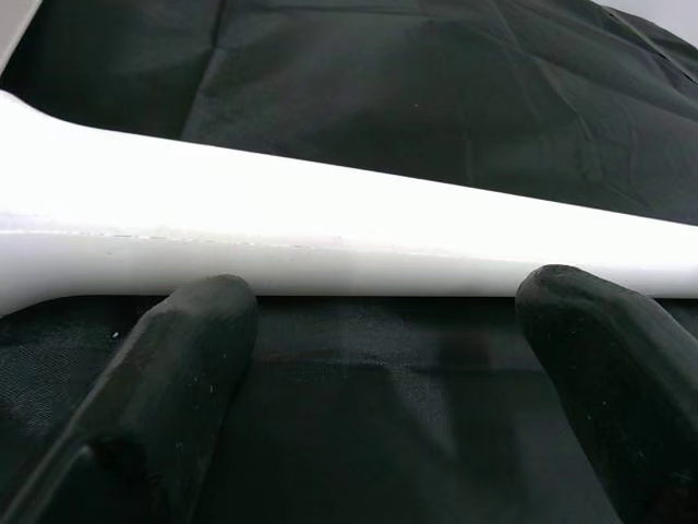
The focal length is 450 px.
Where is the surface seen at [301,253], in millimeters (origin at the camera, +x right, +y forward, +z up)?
(-13, 108, 1)

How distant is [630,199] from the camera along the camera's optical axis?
217 mm

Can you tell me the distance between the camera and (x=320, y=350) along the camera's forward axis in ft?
0.383

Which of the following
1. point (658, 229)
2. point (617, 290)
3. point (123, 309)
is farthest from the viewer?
point (658, 229)

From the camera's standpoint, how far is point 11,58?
13.9 centimetres

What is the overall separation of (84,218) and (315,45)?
0.149 meters

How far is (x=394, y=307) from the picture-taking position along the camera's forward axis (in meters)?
0.128

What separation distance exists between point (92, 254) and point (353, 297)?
65 mm

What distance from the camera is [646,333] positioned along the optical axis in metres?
0.066

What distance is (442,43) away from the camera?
249mm

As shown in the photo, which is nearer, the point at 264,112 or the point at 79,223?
the point at 79,223

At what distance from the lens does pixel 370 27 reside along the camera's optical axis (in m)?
0.231

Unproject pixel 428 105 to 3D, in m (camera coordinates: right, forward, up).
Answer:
(0.033, 0.202, 0.070)

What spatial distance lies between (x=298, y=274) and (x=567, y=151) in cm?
17.5

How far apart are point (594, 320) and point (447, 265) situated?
0.168ft

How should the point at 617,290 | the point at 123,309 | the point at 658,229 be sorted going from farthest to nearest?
the point at 658,229 > the point at 123,309 > the point at 617,290

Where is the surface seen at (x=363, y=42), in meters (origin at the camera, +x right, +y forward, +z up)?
(0.004, 0.218, 0.107)

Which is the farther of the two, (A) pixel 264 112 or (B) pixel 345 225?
(A) pixel 264 112

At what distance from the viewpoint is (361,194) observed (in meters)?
0.117

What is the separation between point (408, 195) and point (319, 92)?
8.1cm

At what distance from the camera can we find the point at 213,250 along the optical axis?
0.101 meters

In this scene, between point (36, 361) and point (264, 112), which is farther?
point (264, 112)

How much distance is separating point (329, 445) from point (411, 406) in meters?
0.025
